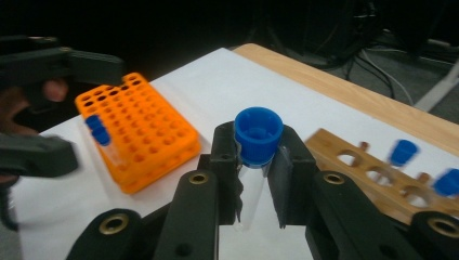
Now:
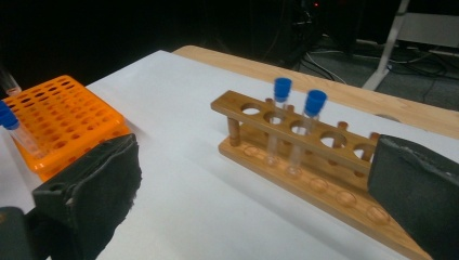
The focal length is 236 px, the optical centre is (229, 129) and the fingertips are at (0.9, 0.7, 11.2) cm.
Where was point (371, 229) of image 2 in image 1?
out of view
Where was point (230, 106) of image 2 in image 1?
[325, 151]
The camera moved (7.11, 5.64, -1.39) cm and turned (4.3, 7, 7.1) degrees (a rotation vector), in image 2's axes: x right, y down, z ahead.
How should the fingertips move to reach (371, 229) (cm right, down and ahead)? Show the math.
In image 1: out of view, so can't triangulate
Estimated depth ≈ 21.9 cm
Right of the camera ≈ 13.4 cm
Down from the camera ≈ 9.3 cm
Offset = (right, down, depth) - fingertips = (13.4, 9.3, 21.9) - (0.9, 0.7, 11.2) = (12.5, 8.6, 10.7) cm
Between the fingers? no
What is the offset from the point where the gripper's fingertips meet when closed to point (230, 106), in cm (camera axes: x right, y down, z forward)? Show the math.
In image 1: (325, 151)
Lens distortion: small
Corrected for the turn = (325, 151) rotated by (-4.3, -7, -7.1) degrees = (296, 158)
Disparity in x = 296 - 230 = 66 px
Pixels from centre = 296 - 229 = 67 px
Depth = (focal length · move right - pixels from centre · move ahead) / disparity = (236 · 7.11 - 67 · (-1.39)) / 66 = (1677.96 - (-93.13)) / 66 = 1771.09 / 66 = 26.8 cm
Right of the camera = (x - centre x) · depth / focal length = (230 - 229) · 26.8 / 236 = 0.1 cm
Down from the camera = (y - centre y) · depth / focal length = (106 - 129) · 26.8 / 236 = -2.6 cm
Offset = (right, down, depth) - fingertips = (0.1, -2.6, 26.8) - (0.9, 0.7, 11.2) = (-0.8, -3.3, 15.6) cm
Between the fingers? no
